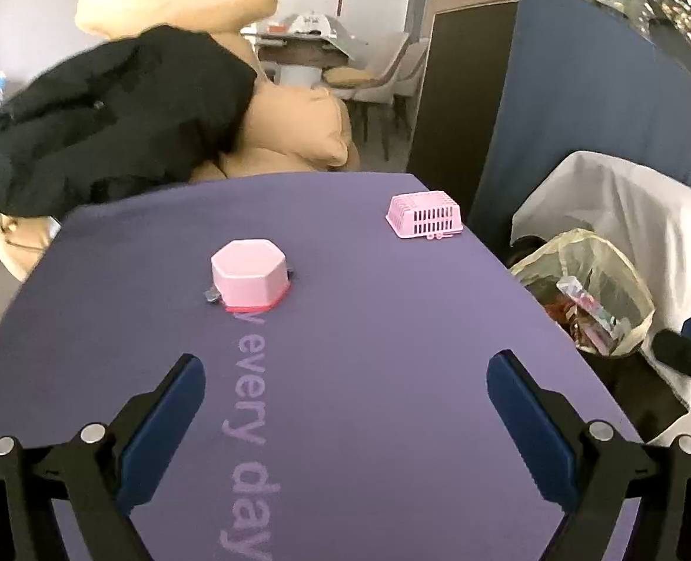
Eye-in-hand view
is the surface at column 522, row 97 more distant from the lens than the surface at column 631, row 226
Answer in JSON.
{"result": true}

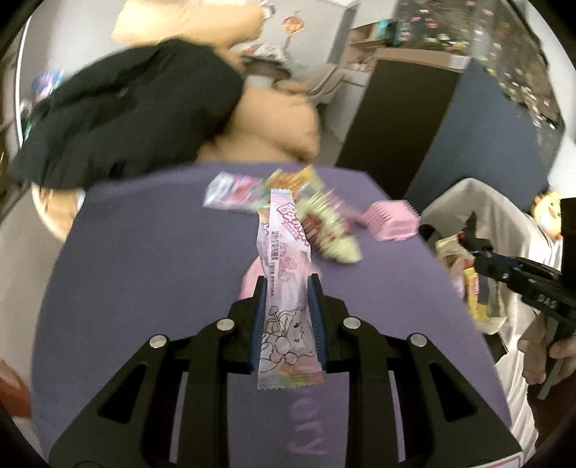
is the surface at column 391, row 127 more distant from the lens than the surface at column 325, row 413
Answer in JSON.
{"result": true}

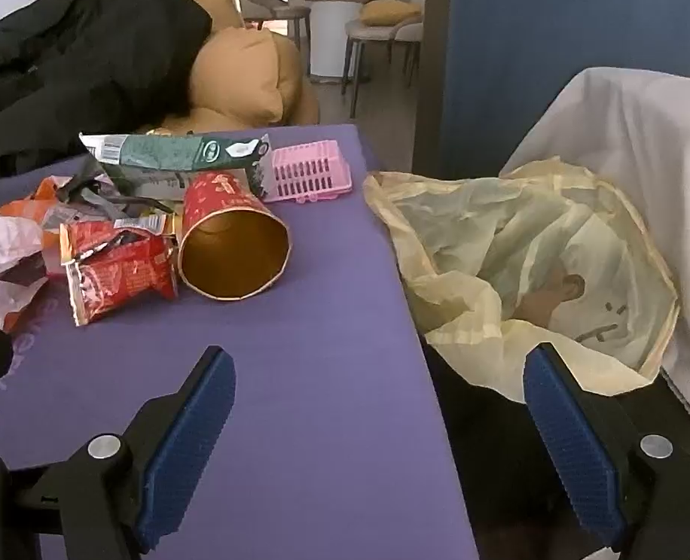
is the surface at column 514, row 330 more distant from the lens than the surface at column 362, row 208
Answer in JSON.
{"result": false}

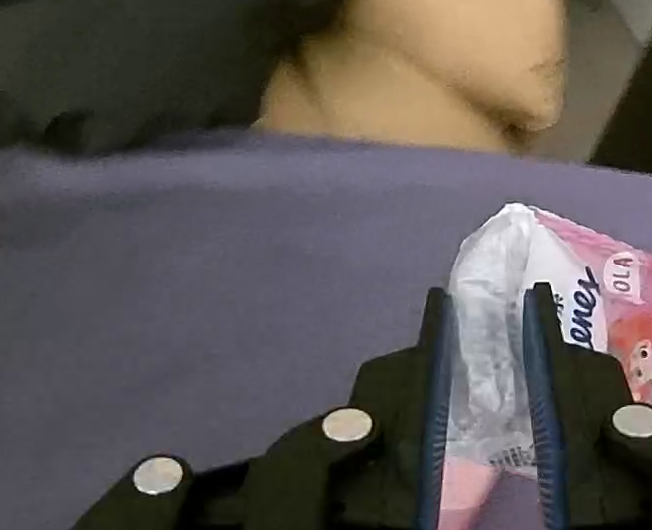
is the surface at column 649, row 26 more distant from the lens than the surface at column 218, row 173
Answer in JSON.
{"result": true}

